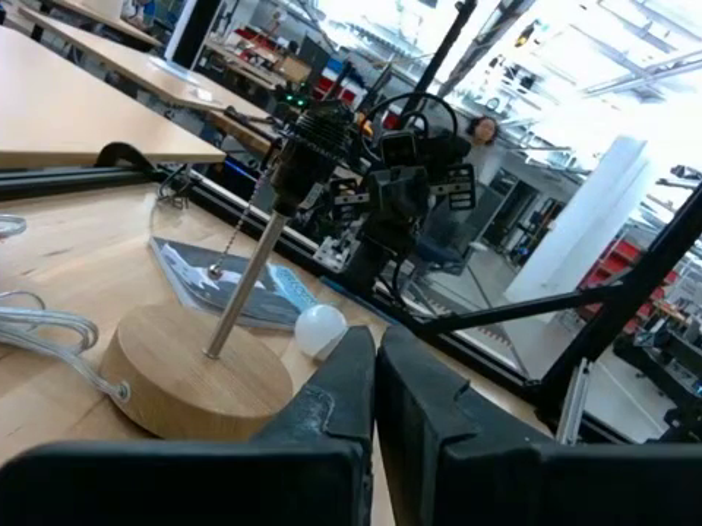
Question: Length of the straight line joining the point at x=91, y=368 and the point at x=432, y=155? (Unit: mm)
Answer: 478

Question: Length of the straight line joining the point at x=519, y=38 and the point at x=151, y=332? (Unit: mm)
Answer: 5360

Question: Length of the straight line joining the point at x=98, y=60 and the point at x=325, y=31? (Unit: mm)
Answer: 3308

